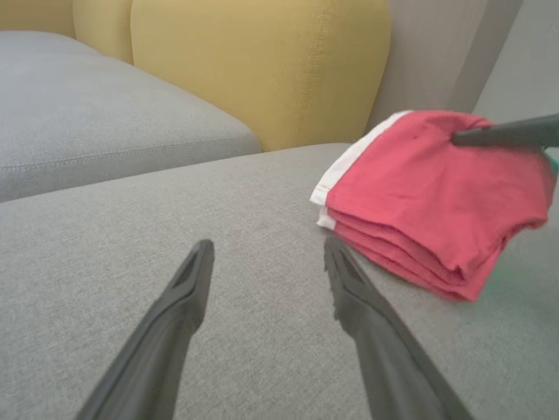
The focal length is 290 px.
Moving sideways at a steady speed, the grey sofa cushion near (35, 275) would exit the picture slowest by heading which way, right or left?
right
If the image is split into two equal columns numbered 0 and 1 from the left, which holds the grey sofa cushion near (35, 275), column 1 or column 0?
column 0
